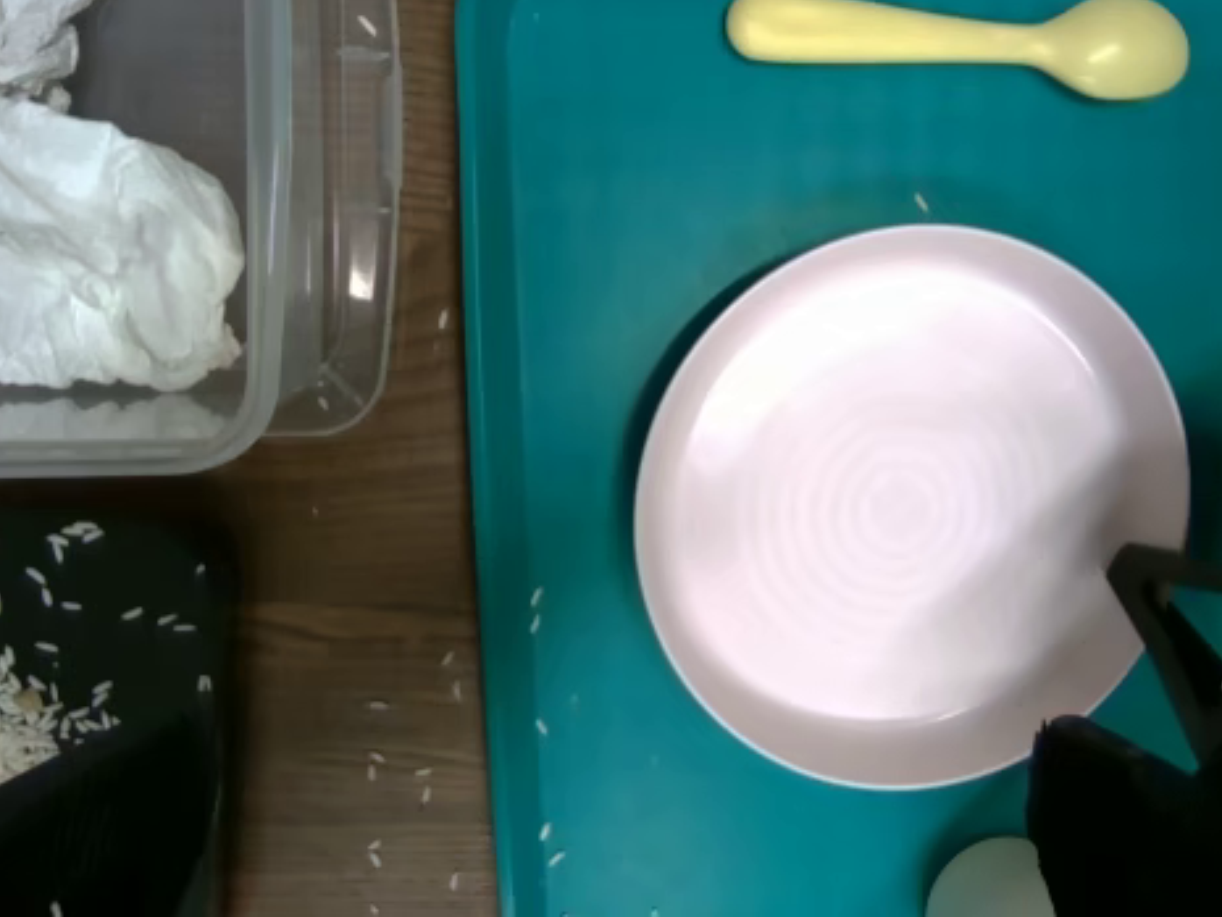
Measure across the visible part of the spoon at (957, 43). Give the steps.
True span: about 15.5 cm
Opposite edges: (731, 40), (1186, 47)
Span in pixels = sqrt((1186 - 731)^2 + (47 - 40)^2) = 455 px
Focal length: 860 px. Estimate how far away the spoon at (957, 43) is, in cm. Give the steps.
Distance = focal length * true span / span in pixels = 860 * 15.5 / 455 = 29.3 cm
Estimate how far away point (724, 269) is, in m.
0.284
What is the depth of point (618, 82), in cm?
27.2
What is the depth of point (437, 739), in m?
0.294
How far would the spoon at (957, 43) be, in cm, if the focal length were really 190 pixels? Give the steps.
Distance = focal length * true span / span in pixels = 190 * 15.5 / 455 = 6.5 cm
